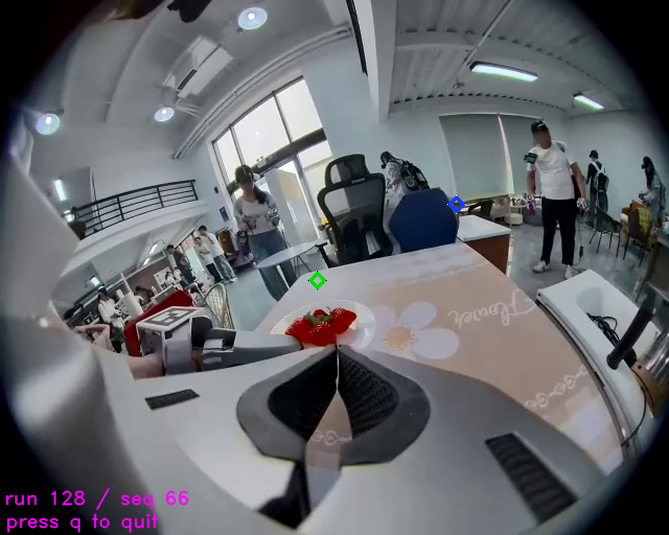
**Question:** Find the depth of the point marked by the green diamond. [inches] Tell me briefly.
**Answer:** 21.9 inches from the camera.

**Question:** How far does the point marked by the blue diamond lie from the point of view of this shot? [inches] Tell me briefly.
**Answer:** 102.2 inches, roughly.

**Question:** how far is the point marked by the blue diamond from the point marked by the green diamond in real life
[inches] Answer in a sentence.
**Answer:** I get 135.9 inches.

